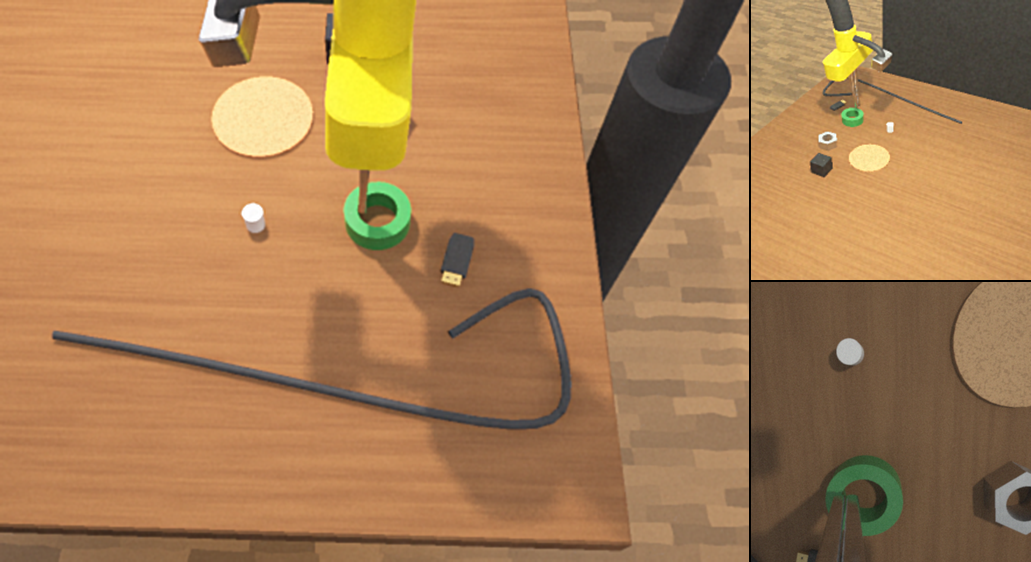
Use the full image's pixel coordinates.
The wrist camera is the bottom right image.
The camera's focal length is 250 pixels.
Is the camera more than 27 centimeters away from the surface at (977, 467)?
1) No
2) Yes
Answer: 1)
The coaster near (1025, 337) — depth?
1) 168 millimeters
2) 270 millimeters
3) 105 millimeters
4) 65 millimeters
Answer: 1)
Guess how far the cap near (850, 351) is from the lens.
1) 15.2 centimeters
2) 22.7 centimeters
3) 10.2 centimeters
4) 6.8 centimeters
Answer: 1)
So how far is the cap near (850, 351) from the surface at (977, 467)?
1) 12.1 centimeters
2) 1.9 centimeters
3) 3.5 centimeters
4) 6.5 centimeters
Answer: 1)
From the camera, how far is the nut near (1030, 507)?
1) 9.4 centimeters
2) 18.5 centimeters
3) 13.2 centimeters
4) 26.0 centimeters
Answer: 2)
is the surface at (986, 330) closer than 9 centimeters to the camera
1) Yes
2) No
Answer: 2)
